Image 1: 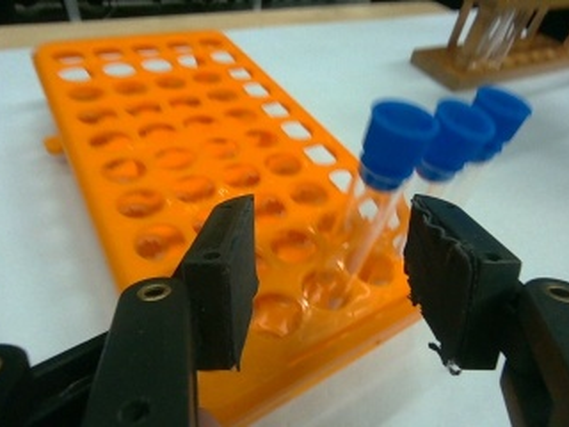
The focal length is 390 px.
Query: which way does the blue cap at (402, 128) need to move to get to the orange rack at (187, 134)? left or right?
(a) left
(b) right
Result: (a) left
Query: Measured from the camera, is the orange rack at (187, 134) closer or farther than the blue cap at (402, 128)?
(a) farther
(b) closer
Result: (a) farther
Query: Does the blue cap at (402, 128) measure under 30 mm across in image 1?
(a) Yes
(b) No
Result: (a) Yes
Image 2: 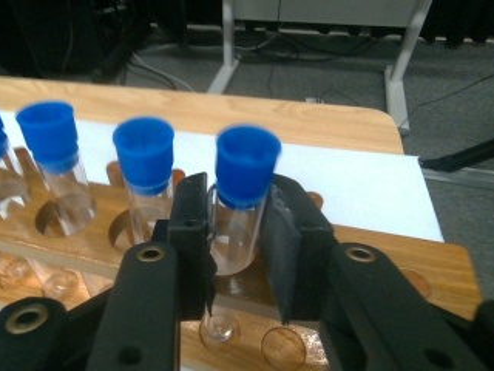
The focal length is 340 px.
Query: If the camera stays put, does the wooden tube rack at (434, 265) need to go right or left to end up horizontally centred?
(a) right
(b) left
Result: (b) left
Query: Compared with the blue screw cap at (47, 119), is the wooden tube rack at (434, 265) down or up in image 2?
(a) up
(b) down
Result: (b) down
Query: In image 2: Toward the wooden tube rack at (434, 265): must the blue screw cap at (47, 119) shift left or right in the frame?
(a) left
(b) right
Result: (b) right
